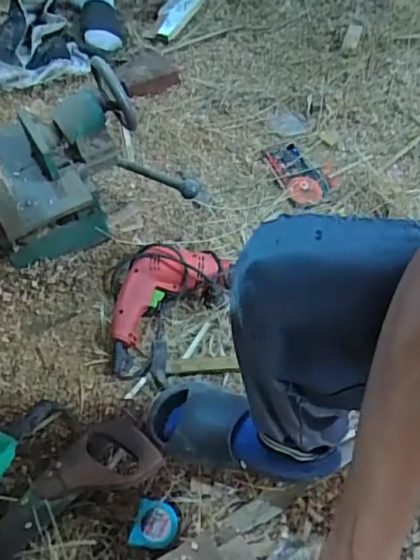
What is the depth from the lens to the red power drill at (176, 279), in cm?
85.2
